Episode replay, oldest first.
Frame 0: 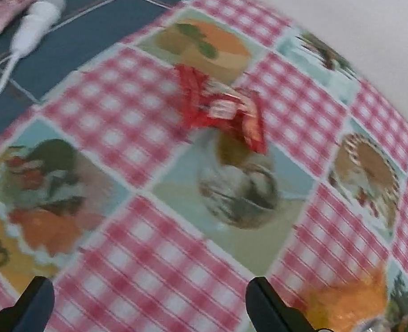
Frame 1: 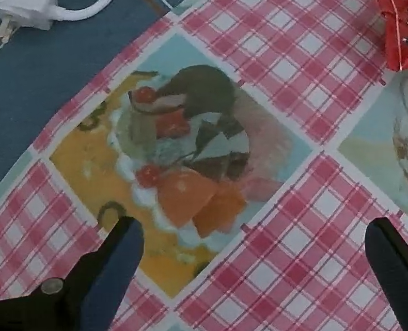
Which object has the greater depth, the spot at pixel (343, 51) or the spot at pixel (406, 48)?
The spot at pixel (343, 51).
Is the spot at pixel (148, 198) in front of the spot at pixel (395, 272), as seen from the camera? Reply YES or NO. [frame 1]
NO.
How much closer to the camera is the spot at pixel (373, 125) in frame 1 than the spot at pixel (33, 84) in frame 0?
60mm.
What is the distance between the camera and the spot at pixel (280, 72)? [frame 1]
181mm.
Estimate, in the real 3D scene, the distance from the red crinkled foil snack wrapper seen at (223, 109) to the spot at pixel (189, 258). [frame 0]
115mm.
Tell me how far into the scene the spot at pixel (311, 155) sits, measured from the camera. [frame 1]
170mm.
